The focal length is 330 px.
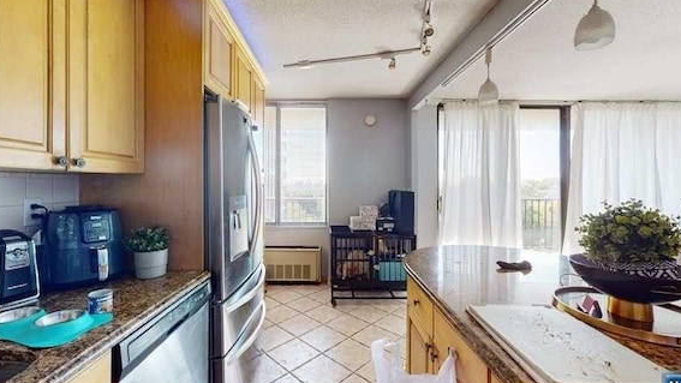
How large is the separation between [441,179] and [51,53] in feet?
11.3

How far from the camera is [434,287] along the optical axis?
1.30 meters

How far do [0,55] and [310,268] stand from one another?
3.36 m

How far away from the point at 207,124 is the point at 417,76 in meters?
2.27

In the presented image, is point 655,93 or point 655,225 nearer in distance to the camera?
point 655,225

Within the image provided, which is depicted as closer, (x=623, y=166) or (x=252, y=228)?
(x=252, y=228)

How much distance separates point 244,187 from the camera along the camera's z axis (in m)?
1.83

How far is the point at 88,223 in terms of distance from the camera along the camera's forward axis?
135cm

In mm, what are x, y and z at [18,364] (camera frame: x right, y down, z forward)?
(-824, 442, 844)

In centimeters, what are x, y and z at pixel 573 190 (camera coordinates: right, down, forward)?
(263, -2, 383)

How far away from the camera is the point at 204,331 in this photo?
151 centimetres

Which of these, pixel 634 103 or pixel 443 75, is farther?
pixel 634 103

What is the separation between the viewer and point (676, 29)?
208 cm

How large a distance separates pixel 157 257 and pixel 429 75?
2703 millimetres

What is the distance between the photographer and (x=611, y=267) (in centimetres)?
95

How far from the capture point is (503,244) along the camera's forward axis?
12.3ft

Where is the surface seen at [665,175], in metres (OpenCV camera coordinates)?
(3.61, -0.18, 3.78)

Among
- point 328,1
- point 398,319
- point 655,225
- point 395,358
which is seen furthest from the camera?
point 398,319

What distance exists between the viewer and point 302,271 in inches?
156

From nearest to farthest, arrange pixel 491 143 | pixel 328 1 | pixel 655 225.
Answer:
pixel 655 225
pixel 328 1
pixel 491 143

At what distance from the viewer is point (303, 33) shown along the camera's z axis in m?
2.22

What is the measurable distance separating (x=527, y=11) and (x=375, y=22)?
2.77 ft

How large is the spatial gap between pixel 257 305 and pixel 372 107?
2826 mm
